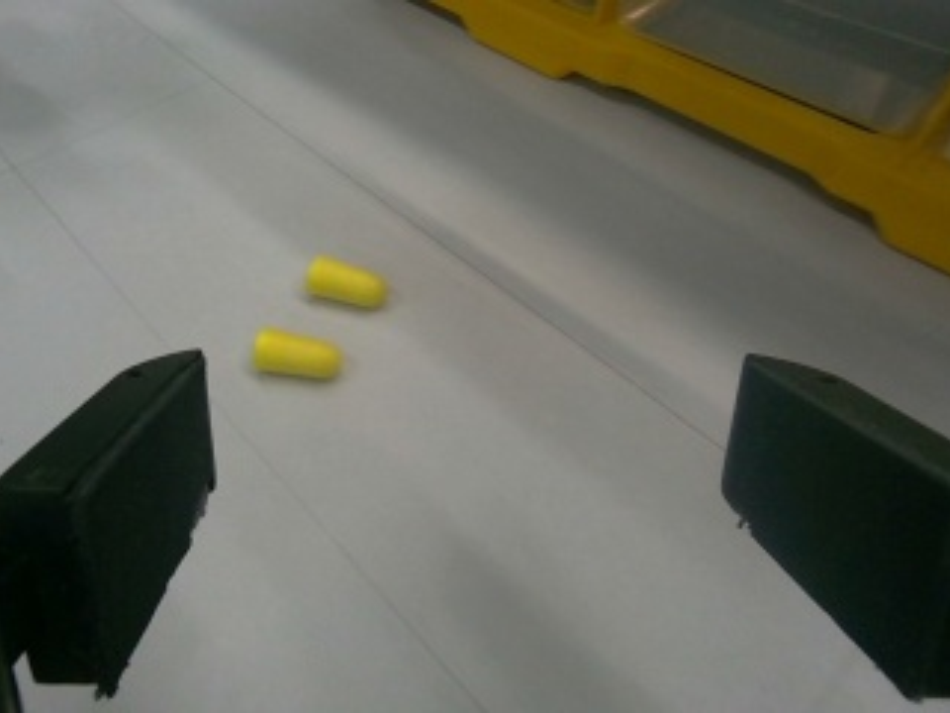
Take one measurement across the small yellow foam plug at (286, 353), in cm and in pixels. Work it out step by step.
Physical span ≈ 2.4 cm
Opposite edges: (257, 347), (341, 366)
Span in pixels = sqrt((341 - 257)^2 + (366 - 347)^2) = 86 px
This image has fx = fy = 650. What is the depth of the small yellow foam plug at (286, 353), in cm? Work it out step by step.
Distance = focal length * physical span / span in pixels = 650 * 2.4 / 86 = 18.1 cm
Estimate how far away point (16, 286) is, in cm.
21.6
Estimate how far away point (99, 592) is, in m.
0.07
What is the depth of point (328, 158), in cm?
25.3
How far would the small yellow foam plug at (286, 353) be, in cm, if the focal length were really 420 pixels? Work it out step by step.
Distance = focal length * physical span / span in pixels = 420 * 2.4 / 86 = 11.7 cm
